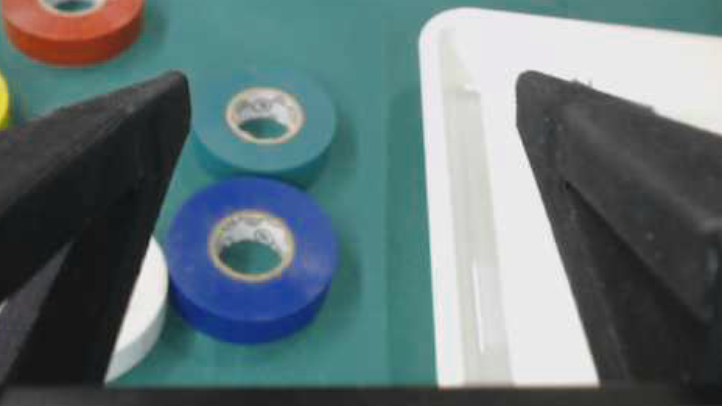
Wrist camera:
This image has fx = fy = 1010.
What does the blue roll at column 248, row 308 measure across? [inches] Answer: approx. 2.8 in
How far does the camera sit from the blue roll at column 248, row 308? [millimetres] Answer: approx. 401 mm
